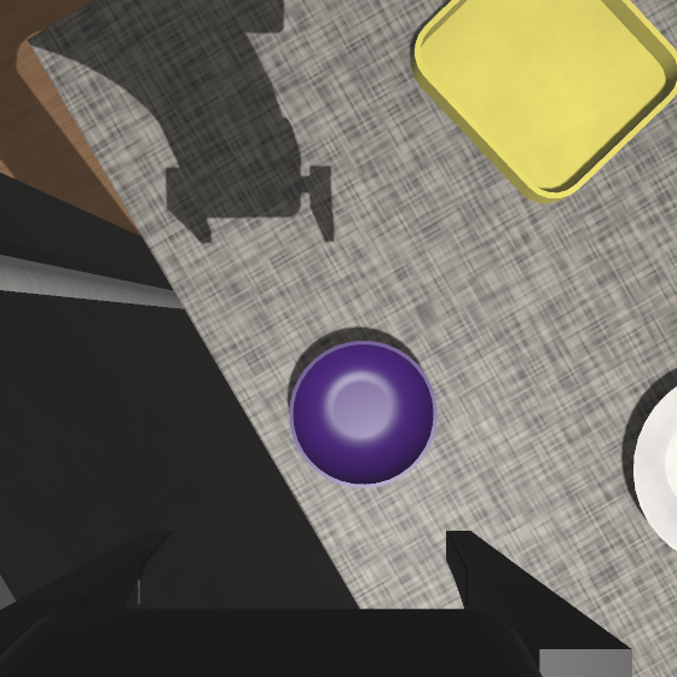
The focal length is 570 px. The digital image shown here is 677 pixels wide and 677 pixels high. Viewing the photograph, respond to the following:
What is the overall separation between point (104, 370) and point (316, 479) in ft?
0.98

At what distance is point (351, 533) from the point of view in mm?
493

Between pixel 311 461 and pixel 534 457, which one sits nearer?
pixel 311 461

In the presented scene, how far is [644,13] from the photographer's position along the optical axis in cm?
48.3

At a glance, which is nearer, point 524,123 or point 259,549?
point 524,123

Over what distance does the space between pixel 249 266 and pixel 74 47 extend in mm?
237

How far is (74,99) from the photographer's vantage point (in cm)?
48.2

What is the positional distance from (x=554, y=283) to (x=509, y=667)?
465mm

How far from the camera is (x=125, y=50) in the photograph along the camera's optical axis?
48.1 cm

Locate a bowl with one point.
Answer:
[363, 414]

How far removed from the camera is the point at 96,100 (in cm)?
48.2

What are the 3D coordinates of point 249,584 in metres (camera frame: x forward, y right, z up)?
(0.697, -0.109, -0.303)

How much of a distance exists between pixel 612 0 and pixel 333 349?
37.1cm

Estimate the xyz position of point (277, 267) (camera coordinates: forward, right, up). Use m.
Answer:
(0.487, -0.052, 0.061)

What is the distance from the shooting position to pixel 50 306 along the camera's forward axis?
59.8 centimetres

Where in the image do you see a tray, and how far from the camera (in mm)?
(545,84), 481 mm

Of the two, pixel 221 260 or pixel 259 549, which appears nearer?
pixel 221 260

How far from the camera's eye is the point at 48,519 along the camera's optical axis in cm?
41.2

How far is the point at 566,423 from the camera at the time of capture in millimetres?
492
